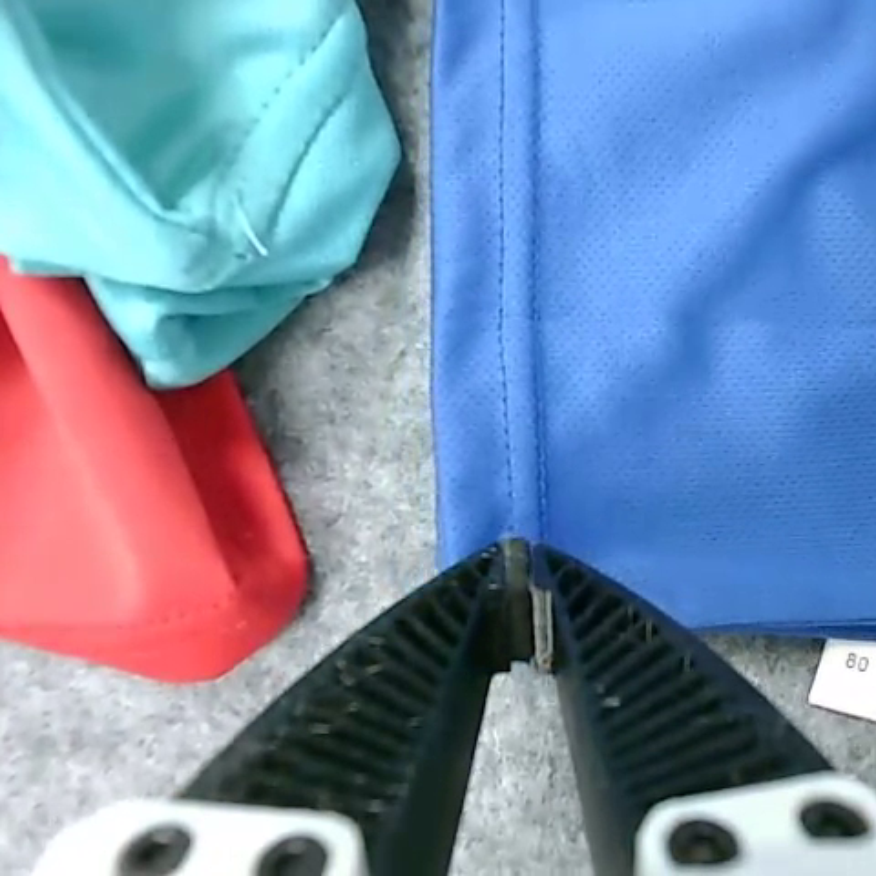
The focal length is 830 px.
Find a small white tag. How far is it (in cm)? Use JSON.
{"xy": [856, 676], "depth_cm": 15.2}
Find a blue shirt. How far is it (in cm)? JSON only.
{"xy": [822, 312], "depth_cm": 14.6}
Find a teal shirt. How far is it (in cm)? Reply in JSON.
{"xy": [181, 165], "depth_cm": 12.2}
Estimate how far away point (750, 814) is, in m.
0.07
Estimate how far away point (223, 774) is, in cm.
8.1
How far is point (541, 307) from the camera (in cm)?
14.6
